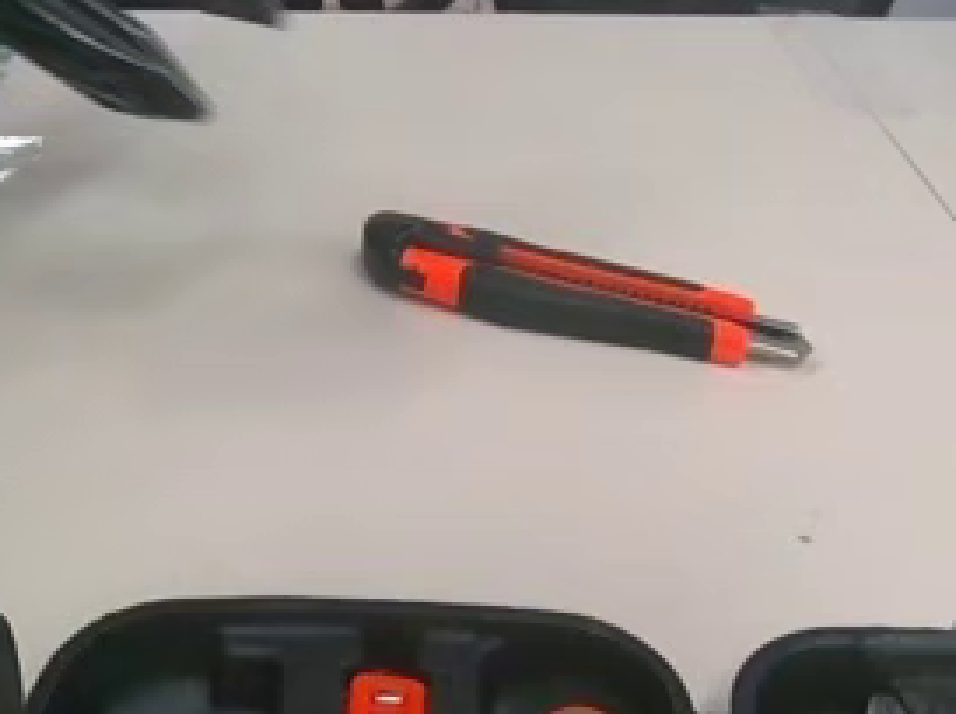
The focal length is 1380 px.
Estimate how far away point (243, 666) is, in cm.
31.0
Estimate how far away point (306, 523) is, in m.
0.379
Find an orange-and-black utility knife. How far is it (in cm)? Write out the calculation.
Location: (470, 271)
Edge pixels: (363, 244), (808, 356)
Span in pixels = sqrt((808 - 363)^2 + (356 - 244)^2) = 459 px
Real span ≈ 15.3 cm
Depth = focal length * real span / span in pixels = 1380 * 15.3 / 459 = 46.0 cm
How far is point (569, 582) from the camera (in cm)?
36.3
